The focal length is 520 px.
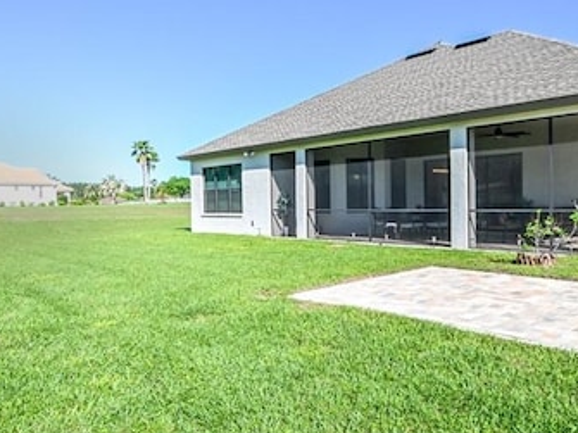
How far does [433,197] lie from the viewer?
15.2 metres

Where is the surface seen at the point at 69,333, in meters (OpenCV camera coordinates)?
(-2.08, 1.13, 5.24)

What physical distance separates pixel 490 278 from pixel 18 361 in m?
6.00

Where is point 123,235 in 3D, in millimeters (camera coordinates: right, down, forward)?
(-5580, 642, 18469)

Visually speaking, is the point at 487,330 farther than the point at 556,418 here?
Yes

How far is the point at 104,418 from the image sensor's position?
10.4 ft

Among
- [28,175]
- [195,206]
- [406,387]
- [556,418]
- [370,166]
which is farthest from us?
[28,175]

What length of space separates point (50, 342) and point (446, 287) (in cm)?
471

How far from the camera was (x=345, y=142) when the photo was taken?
1413 centimetres

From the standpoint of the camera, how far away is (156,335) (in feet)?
16.3

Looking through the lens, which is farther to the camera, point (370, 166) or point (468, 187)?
point (370, 166)

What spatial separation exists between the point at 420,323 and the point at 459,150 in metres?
7.32

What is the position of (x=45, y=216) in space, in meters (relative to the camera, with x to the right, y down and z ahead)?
(-14.66, -0.01, 33.36)

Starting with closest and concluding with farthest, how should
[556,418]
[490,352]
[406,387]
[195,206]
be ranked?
[556,418], [406,387], [490,352], [195,206]

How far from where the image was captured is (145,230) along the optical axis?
21.0 meters

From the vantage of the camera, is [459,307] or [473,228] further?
[473,228]

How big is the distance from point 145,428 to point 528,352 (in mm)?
2837

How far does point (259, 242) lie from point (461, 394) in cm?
1185

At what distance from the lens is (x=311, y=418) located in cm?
299

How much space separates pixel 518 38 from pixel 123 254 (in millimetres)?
12324

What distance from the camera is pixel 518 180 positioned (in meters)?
14.4

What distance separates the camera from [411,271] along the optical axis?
843cm

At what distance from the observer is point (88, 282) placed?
837 cm
